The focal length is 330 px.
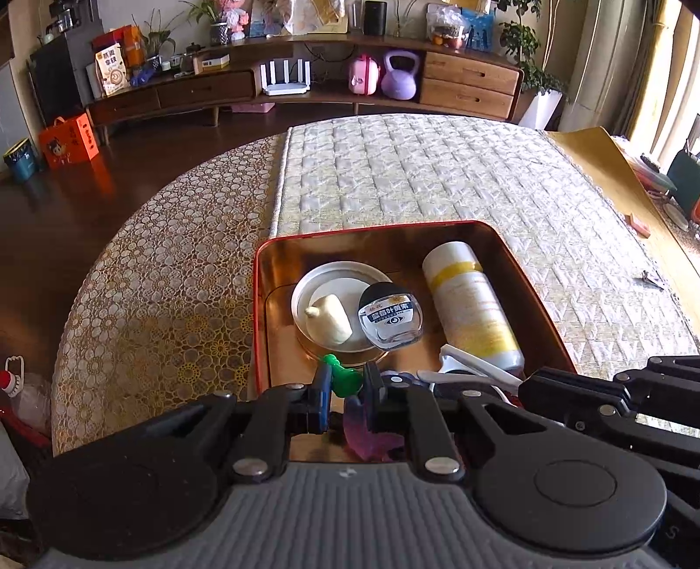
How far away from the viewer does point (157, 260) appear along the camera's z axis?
0.299 meters

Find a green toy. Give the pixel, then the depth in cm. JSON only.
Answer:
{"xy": [344, 379], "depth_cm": 13.8}

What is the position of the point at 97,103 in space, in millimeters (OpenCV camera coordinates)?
(-1522, -1156, 1307)

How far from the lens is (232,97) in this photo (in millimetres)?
1428

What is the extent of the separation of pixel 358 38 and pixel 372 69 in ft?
0.701

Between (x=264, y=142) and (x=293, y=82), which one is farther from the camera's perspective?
(x=293, y=82)

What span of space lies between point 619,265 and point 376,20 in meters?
1.710

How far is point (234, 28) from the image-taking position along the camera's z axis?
1.277 m

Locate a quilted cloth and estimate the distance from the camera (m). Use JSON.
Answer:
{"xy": [438, 175], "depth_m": 0.397}

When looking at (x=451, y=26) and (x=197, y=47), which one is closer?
(x=451, y=26)

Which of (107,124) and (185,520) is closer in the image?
(185,520)

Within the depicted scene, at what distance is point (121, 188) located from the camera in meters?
1.236

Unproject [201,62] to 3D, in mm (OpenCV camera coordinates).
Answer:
(-754, -1197, 1277)

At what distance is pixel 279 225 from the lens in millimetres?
325

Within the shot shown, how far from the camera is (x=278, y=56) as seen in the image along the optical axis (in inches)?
54.00

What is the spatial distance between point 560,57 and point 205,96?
1983 millimetres

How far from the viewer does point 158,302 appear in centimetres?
26.6

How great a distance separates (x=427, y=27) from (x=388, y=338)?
1828 millimetres

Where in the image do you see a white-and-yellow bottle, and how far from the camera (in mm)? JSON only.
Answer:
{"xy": [470, 302], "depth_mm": 206}

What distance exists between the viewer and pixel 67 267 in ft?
3.056

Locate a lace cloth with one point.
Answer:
(166,285)

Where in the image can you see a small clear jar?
(390, 317)

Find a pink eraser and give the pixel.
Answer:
(639, 223)
